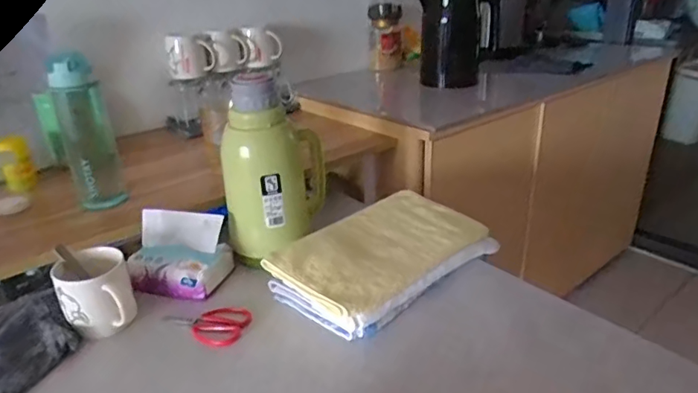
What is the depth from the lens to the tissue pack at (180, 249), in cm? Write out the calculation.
Edges: (126, 261), (234, 261)
Physical span across the view: about 15.9 cm
Span in pixels = 234 - 126 = 108 px
Focal length: about 510 px
Distance = focal length * physical span / span in pixels = 510 * 15.9 / 108 = 75.1 cm
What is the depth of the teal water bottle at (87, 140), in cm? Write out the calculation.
Edges: (65, 52), (106, 209)
Physical span across the view: about 24.6 cm
Span in pixels = sqrt((106 - 65)^2 + (209 - 52)^2) = 162 px
Distance = focal length * physical span / span in pixels = 510 * 24.6 / 162 = 77.4 cm
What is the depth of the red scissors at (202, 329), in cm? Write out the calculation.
Edges: (164, 320), (245, 308)
Physical span across the view: about 10.9 cm
Span in pixels = sqrt((245 - 164)^2 + (320 - 308)^2) = 82 px
Distance = focal length * physical span / span in pixels = 510 * 10.9 / 82 = 67.8 cm
